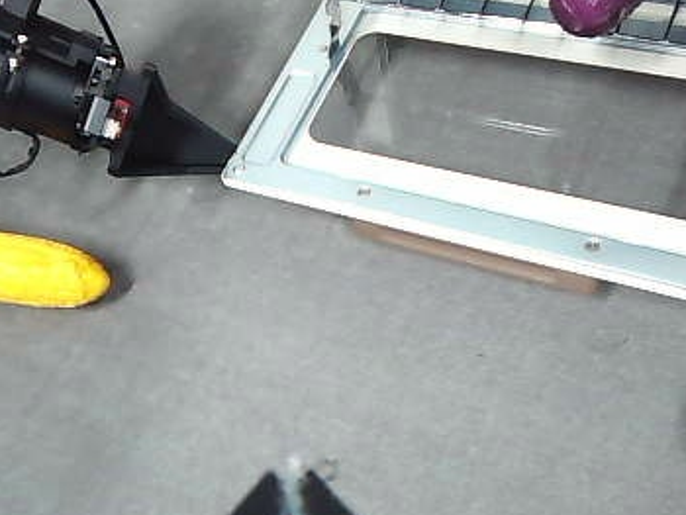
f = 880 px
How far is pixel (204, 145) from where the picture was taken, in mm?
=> around 541 mm
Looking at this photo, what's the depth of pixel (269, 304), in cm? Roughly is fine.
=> around 51 cm
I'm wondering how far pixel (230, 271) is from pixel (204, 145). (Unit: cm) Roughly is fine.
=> around 8 cm
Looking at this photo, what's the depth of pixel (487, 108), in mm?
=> around 550 mm
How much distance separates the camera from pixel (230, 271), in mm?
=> around 524 mm
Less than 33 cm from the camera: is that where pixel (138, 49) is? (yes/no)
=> no
